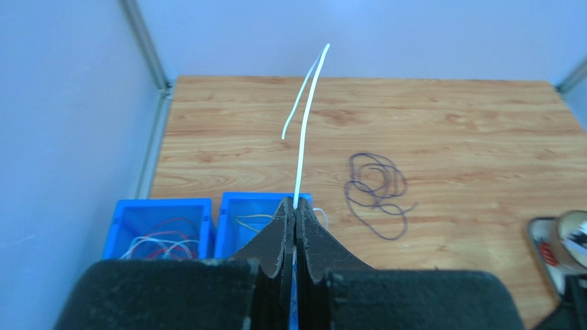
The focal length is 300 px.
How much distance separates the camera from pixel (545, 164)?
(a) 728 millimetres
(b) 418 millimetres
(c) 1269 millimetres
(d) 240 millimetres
a
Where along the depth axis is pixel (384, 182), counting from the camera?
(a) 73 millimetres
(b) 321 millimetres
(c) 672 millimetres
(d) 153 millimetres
c
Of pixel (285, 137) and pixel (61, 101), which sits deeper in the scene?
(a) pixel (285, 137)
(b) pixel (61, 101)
a
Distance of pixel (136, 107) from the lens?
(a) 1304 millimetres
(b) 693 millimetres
b
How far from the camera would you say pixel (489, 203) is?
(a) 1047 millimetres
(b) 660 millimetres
b
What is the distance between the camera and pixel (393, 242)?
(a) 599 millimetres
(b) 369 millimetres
a
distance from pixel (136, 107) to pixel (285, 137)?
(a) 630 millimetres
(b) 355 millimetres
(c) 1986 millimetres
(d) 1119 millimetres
b
